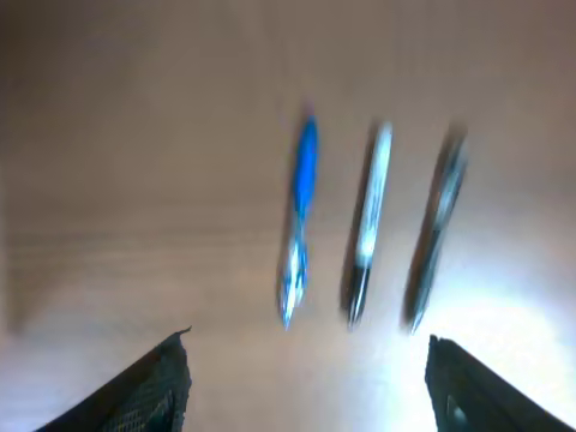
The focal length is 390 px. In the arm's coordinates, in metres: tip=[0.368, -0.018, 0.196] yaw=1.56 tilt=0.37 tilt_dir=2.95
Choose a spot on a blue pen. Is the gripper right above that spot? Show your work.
Blue pen: at (300, 216)
Where the gripper would land: (293, 243)
Offset right in the picture ≈ 0.005 m
Offset up in the picture ≈ 0.021 m
Picture right, in the arm's axes = (cos(yaw), sin(yaw)) = (cos(1.56), sin(1.56)) = (0.011, 1.000)
Picture up, in the arm's axes = (-sin(yaw), cos(yaw)) = (-1.000, 0.011)
Move = offset right × picture right + offset up × picture up = 0.005 × (0.011, 1.000) + 0.021 × (-1.000, 0.011) = (-0.021, 0.005) m
Goal = tip + move = (0.368, -0.018) + (-0.021, 0.005) = (0.347, -0.013) m
Distance to move = √((-0.021)² + 0.005²) = 0.022 m
Lined up (within 0.02 m)? 0.022 ≥ 0.02, so no
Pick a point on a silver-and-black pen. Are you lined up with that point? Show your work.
Silver-and-black pen: at (369, 222)
Where the gripper would land: (293, 243)
Offset right in the picture ≈ 0.057 m
Offset up in the picture ≈ 0.017 m
Picture right, in the arm's axes = (cos(yaw), sin(yaw)) = (cos(1.56), sin(1.56)) = (0.011, 1.000)
Picture up, in the arm's axes = (-sin(yaw), cos(yaw)) = (-1.000, 0.011)
Move = offset right × picture right + offset up × picture up = 0.057 × (0.011, 1.000) + 0.017 × (-1.000, 0.011) = (-0.016, 0.057) m
Goal = tip + move = (0.368, -0.018) + (-0.016, 0.057) = (0.352, 0.039) m
Distance to move = √((-0.016)² + 0.057²) = 0.059 m
Lined up (within 0.02 m)? 0.059 ≥ 0.02, so no
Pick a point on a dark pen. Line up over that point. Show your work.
Dark pen: at (437, 228)
Where the gripper would land: (293, 243)
Offset right in the picture ≈ 0.113 m
Offset up in the picture ≈ 0.011 m
Picture right, in the arm's axes = (cos(yaw), sin(yaw)) = (cos(1.56), sin(1.56)) = (0.011, 1.000)
Picture up, in the arm's axes = (-sin(yaw), cos(yaw)) = (-1.000, 0.011)
Move = offset right × picture right + offset up × picture up = 0.113 × (0.011, 1.000) + 0.011 × (-1.000, 0.011) = (-0.010, 0.113) m
Goal = tip + move = (0.368, -0.018) + (-0.010, 0.113) = (0.358, 0.095) m
Distance to move = √((-0.010)² + 0.113²) = 0.113 m
Already lined up (within 0.02 m)? 0.113 ≥ 0.02, so no
